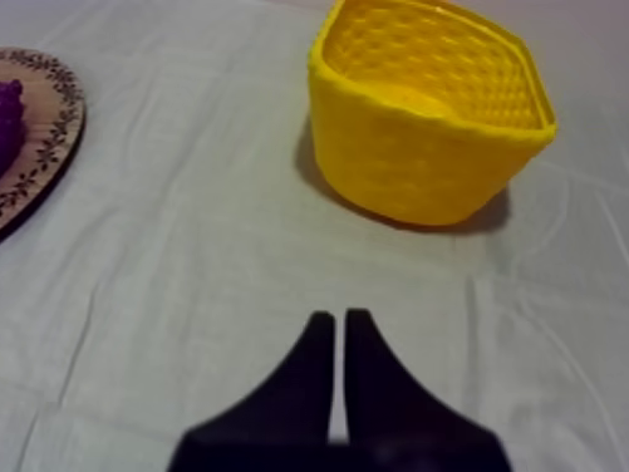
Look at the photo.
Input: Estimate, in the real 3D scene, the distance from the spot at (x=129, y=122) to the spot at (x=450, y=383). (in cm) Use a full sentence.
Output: The distance of the spot at (x=129, y=122) from the spot at (x=450, y=383) is about 32.5 cm.
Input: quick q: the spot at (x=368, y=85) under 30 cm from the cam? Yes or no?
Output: No
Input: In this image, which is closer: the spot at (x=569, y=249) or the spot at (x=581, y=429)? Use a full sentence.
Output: Comparing the spot at (x=569, y=249) with the spot at (x=581, y=429), the nearer to the camera is the spot at (x=581, y=429).
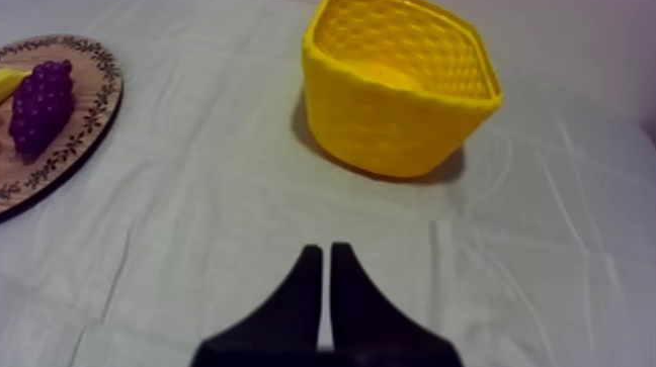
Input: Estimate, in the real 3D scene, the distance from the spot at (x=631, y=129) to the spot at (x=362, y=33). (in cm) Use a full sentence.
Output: The distance of the spot at (x=631, y=129) from the spot at (x=362, y=33) is about 57.6 cm.
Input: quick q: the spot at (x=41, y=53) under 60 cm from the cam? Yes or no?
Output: Yes
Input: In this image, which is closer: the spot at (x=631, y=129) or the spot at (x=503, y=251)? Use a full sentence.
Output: Comparing the spot at (x=631, y=129) with the spot at (x=503, y=251), the nearer to the camera is the spot at (x=503, y=251).
